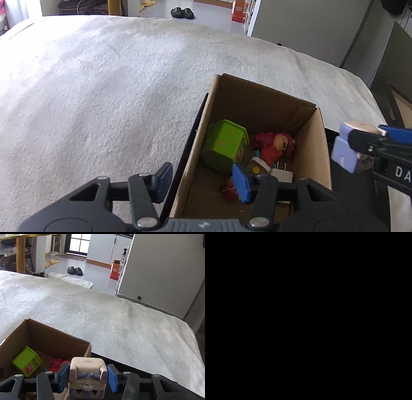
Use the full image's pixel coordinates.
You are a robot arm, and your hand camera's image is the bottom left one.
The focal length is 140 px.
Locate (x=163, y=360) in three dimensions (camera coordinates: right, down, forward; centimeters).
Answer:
(20.8, 13.7, 41.7)

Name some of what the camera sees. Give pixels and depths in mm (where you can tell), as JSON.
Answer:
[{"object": "cube-shaped animal toy", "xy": [87, 378], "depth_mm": 125}, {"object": "black strip", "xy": [116, 361]}]

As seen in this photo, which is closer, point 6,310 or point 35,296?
point 6,310

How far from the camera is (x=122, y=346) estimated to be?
0.429 metres

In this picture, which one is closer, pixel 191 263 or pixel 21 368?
pixel 21 368

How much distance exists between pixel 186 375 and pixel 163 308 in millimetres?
1375

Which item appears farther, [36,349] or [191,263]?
[191,263]

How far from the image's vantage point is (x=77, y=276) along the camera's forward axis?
2023 millimetres

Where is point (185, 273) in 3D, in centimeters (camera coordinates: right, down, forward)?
(94.5, -51.5, 132.2)

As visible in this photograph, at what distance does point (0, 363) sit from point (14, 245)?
63.28 inches

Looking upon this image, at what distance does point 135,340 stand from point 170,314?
1402mm

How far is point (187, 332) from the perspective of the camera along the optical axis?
58.1 cm

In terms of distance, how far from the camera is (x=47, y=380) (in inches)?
3.02

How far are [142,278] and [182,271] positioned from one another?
49.3 centimetres

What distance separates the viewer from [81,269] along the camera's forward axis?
2.311 m

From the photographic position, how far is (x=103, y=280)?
2098 mm

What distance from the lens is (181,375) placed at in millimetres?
377

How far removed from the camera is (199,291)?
1.365m
